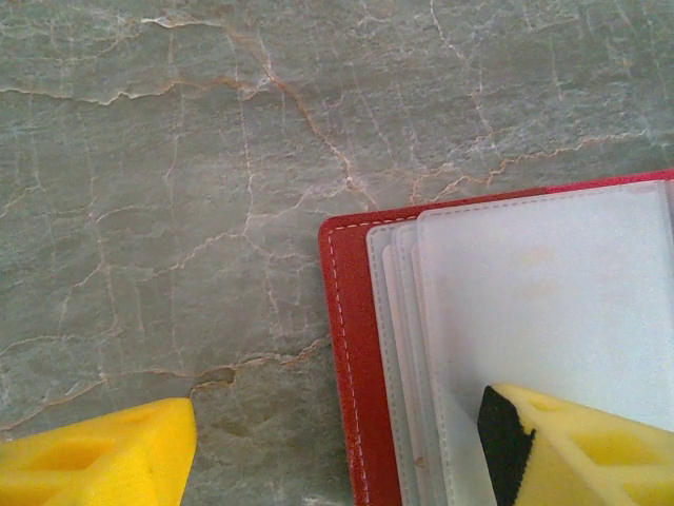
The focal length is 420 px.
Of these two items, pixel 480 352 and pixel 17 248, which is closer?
pixel 480 352

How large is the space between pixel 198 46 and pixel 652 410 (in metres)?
0.146

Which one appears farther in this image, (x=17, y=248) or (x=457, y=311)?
(x=17, y=248)

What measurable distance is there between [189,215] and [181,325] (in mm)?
30

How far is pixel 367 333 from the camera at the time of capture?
0.103m

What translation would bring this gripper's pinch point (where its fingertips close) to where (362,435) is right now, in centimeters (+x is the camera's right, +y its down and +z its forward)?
(0.7, 1.1, 0.9)

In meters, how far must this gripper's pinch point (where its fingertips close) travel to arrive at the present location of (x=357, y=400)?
0.011

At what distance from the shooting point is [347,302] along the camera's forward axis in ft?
0.344

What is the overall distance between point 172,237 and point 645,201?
0.119m

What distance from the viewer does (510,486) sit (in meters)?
0.079

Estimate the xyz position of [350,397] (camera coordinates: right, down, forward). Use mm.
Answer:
(5, 36, 104)

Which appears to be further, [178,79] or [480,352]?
[178,79]

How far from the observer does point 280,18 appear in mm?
114

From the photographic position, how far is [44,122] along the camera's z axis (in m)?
0.118

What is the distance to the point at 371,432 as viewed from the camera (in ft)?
0.336

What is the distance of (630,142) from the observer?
0.346 ft

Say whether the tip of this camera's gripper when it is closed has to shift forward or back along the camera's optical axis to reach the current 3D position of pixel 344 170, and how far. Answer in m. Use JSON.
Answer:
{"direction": "forward", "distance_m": 0.017}

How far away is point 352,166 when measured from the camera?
0.363 feet

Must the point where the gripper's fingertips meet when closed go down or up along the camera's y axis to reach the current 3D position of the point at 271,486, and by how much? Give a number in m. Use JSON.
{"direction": "down", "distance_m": 0.027}

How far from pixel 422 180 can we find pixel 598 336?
5.5cm

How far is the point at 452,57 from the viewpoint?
0.110 metres

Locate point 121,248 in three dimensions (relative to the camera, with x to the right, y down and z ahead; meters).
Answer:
(-0.059, -0.002, 0.115)

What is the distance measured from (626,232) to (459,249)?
0.127 feet

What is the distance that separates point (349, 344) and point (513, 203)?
52mm

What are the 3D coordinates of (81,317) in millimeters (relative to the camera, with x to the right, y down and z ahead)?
(-70, 18, 115)
